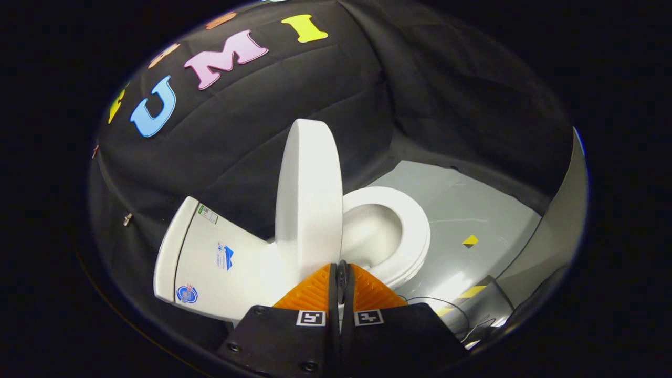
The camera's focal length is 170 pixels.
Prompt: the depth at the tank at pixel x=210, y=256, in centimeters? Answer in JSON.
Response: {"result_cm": 29.0}

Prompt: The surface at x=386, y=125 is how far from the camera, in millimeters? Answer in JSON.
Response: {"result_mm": 984}

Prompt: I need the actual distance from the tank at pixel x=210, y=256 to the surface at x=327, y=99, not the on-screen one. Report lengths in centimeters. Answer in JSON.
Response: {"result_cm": 85.5}

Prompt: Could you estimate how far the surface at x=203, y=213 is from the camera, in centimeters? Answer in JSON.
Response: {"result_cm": 36.3}

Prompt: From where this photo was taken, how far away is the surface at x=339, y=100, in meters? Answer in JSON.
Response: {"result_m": 0.745}

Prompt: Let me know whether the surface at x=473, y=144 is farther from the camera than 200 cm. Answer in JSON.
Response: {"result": false}

